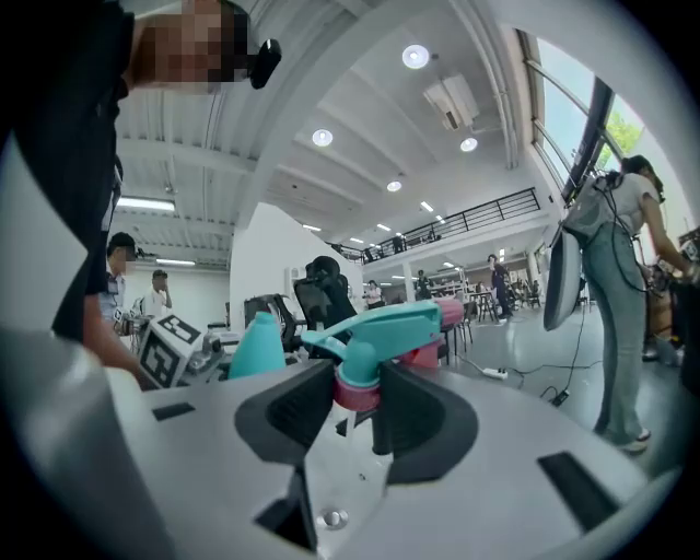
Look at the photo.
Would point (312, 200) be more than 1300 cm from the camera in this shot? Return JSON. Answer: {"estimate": false}
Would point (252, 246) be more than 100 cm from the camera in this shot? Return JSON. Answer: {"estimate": true}
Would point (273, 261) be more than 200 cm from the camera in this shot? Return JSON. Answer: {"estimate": true}
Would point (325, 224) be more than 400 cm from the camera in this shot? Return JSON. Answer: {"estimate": true}
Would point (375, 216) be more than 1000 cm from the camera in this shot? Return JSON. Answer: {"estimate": false}
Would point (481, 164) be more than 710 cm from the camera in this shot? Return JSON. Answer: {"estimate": false}
